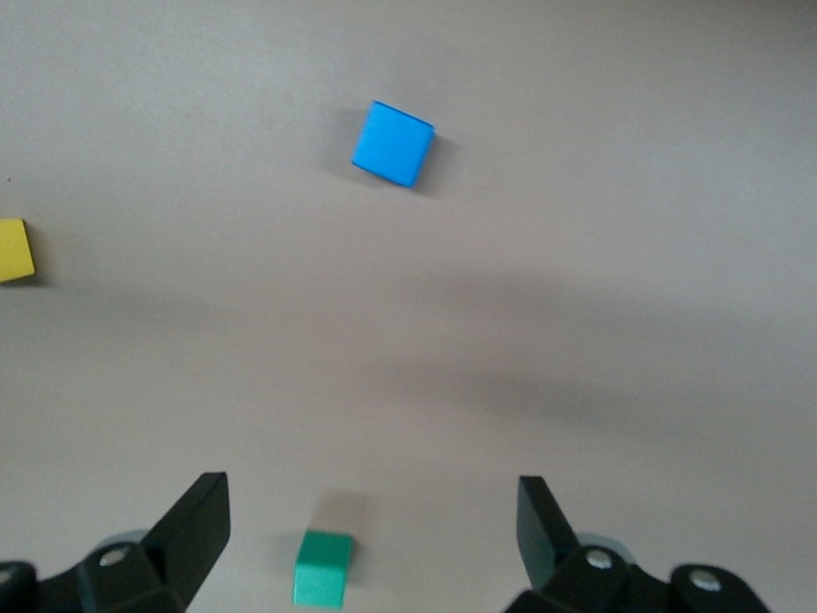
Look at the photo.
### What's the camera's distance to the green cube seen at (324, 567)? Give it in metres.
I'd say 0.472 m.

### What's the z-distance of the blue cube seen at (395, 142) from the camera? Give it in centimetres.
36.6 cm or so.

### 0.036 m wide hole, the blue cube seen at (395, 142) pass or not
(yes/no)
No.

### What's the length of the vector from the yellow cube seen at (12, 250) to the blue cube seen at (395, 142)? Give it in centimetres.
About 34.5 cm apart.

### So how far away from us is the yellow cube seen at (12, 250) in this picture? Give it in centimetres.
It's 42.2 cm away.

